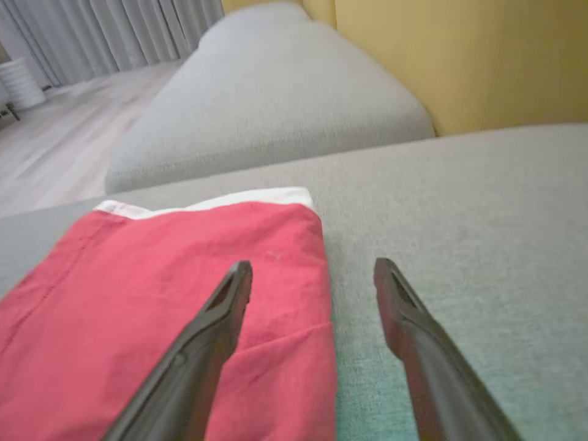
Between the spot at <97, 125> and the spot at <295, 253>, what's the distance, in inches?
Somewhere around 86.4 inches.

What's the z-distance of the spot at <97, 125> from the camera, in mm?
1909 millimetres.

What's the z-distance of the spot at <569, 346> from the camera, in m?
The depth is 0.124 metres.

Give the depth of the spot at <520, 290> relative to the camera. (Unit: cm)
It's about 15.0 centimetres away.

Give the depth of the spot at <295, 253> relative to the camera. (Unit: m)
Estimated at 0.158 metres.

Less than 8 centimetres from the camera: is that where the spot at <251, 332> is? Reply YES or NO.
NO

